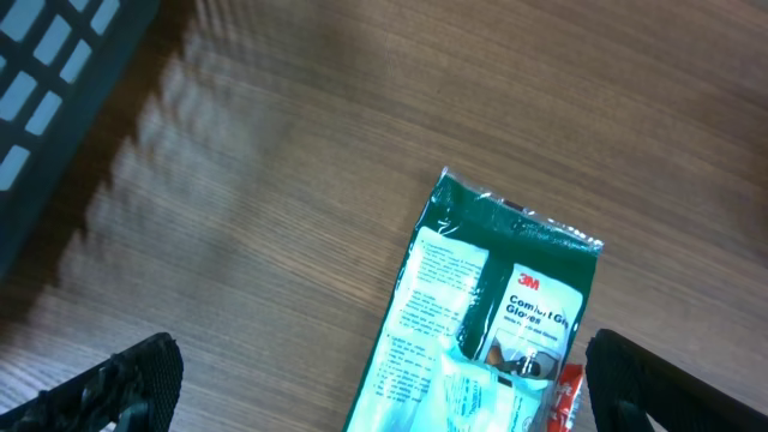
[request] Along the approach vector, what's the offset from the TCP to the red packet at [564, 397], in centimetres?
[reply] 10.4 cm.
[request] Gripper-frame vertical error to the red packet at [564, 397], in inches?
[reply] Down 5.7 in.
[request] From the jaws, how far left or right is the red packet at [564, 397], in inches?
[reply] Right 4.6 in.
